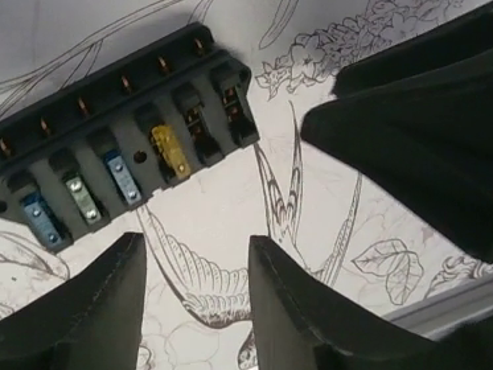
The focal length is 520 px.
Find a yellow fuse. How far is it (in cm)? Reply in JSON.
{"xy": [164, 139], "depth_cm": 18.5}
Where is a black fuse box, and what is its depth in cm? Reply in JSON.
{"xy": [128, 132], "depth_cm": 18.3}
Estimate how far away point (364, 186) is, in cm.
27.4
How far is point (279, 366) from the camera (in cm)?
9.5
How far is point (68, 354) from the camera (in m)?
0.065
